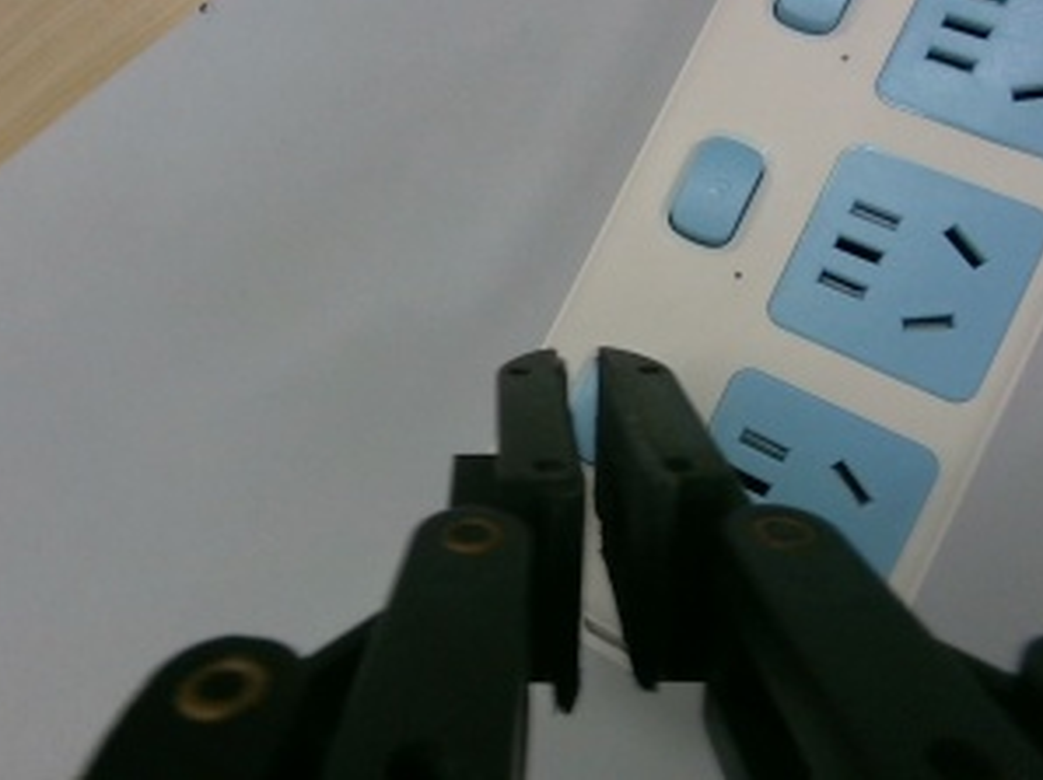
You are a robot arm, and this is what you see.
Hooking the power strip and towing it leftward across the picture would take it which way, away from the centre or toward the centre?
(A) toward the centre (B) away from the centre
A

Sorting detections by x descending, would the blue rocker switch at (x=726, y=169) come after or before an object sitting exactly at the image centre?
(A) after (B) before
B

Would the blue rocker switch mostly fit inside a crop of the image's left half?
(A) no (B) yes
A

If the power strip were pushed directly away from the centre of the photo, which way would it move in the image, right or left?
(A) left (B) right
B

